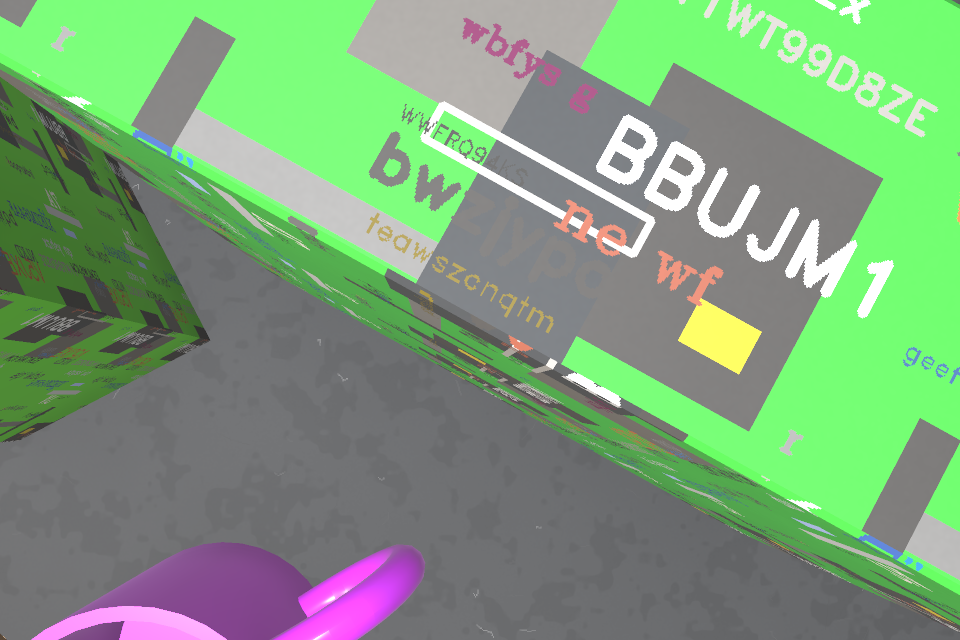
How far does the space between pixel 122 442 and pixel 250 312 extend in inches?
2.11

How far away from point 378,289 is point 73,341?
0.422ft

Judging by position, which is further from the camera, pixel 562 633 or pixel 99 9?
pixel 562 633

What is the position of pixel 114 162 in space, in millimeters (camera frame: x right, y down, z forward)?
(-108, -46, 343)

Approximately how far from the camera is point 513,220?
115mm

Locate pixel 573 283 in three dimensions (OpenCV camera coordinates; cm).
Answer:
(0.9, -0.4, 11.4)

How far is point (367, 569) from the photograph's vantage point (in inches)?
12.19

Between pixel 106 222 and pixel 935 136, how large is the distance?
0.22 metres

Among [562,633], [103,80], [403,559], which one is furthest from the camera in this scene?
[562,633]

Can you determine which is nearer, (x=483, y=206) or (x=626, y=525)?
(x=483, y=206)

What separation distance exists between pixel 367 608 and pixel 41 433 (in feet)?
0.46

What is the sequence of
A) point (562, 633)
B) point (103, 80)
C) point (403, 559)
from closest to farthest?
1. point (103, 80)
2. point (403, 559)
3. point (562, 633)

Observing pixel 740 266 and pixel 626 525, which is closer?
pixel 740 266

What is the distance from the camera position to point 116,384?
334 mm

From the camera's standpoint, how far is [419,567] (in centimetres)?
27.9

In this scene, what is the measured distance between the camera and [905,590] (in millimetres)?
161

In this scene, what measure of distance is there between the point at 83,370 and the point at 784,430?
214 mm

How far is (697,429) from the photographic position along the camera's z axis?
0.11 m

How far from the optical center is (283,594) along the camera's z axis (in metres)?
0.31

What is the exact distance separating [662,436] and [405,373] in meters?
0.23

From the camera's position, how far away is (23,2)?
4.51 inches

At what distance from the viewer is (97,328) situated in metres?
0.25

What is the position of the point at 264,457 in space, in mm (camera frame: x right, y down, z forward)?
(-64, 41, 345)
